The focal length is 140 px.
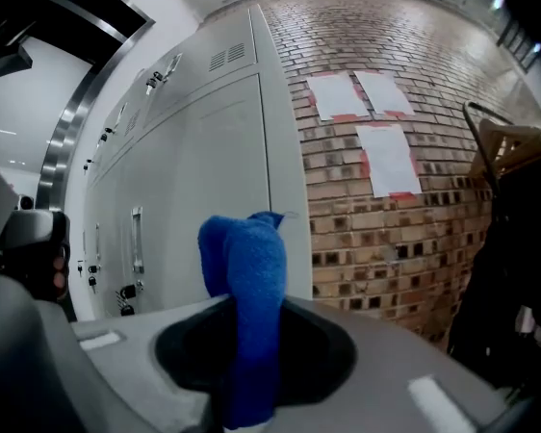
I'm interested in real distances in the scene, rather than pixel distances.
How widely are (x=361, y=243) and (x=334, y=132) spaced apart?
452 millimetres

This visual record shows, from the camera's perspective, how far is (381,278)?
445 millimetres

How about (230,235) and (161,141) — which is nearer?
(230,235)

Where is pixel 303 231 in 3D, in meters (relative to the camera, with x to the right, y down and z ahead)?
(0.028, 0.012, 0.119)

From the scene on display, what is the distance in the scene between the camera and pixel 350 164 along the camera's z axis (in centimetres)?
51.3

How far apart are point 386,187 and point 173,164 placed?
64.1cm

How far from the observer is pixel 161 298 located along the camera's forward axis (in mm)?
159

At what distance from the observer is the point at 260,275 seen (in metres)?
0.087

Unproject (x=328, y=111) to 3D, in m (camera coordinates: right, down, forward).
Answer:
(0.262, -0.465, 0.550)

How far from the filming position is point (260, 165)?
13.3 cm

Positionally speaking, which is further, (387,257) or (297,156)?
(387,257)

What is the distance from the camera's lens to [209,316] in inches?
2.47

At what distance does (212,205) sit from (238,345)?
0.417ft

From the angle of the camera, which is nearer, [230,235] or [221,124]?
[230,235]

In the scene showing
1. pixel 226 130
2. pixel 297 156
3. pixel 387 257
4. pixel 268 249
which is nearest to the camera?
pixel 268 249

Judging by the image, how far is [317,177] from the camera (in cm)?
54.7

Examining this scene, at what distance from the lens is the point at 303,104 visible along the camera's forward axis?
1.925 feet

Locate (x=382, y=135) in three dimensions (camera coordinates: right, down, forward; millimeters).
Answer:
(462, -335, 481)

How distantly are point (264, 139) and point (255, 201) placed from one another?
0.063m

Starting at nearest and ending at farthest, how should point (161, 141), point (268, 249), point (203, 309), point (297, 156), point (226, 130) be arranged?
point (203, 309) → point (268, 249) → point (297, 156) → point (226, 130) → point (161, 141)

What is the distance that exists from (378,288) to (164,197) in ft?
2.238

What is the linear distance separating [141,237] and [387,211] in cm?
69.7

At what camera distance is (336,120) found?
1.765ft
